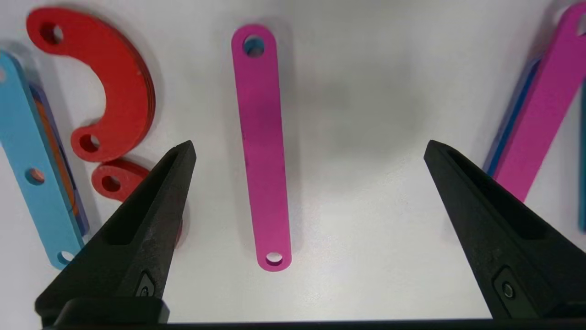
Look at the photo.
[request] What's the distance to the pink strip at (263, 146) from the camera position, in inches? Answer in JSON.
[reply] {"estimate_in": 5.7}
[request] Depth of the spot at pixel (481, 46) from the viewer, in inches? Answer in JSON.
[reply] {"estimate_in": 5.5}
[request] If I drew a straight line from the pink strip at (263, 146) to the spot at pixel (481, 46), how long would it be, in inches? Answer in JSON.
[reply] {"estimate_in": 4.5}
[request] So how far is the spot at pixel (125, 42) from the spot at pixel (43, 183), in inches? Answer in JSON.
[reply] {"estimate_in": 3.4}
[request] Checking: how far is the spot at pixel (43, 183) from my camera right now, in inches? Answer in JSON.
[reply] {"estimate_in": 5.9}
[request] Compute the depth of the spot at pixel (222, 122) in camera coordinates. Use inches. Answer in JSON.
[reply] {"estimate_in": 6.0}
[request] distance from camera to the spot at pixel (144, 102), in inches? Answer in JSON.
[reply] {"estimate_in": 5.5}
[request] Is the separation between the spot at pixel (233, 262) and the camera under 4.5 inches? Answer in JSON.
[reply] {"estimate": false}
